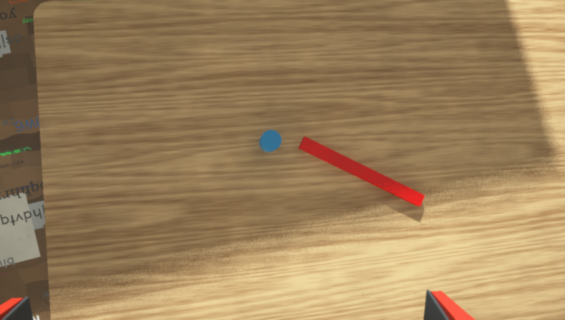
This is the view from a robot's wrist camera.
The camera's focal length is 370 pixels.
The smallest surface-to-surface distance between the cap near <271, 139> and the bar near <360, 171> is 0.9 inches.
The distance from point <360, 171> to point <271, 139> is 4.0 inches.
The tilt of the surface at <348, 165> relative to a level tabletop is 0°.
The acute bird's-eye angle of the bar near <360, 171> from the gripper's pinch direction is 26°.
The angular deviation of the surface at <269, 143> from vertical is 90°.
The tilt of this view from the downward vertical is 7°.
